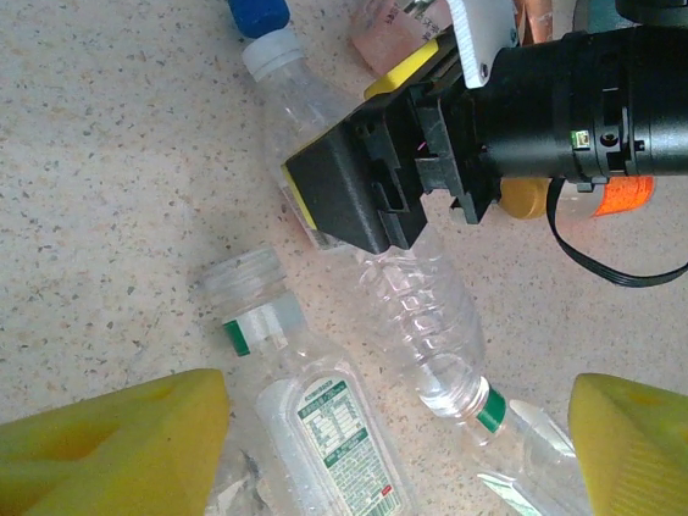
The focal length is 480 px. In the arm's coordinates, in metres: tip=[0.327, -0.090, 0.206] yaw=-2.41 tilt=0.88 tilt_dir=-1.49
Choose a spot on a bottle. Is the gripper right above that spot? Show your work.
Bottle: at (329, 461)
Where the gripper would land: (178, 342)
Gap right in the picture ≈ 0.059 m
Gap up in the picture ≈ -0.053 m
Picture right, in the arm's axes = (cos(yaw), sin(yaw)) = (cos(-2.41), sin(-2.41)) = (-0.744, -0.668)
Picture up, in the arm's axes = (-sin(yaw), cos(yaw)) = (0.668, -0.744)
Move = gap right × picture right + gap up × picture up = 0.059 × (-0.744, -0.668) + (-0.053) × (0.668, -0.744) = (-0.079, 0.000) m
Goal = tip + move = (0.327, -0.090) + (-0.079, 0.000) = (0.248, -0.090) m
Length of the move = √((-0.079)² + 0.000²) = 0.079 m
Lined up (within 0.02 m)? 0.079 ≥ 0.02, so no
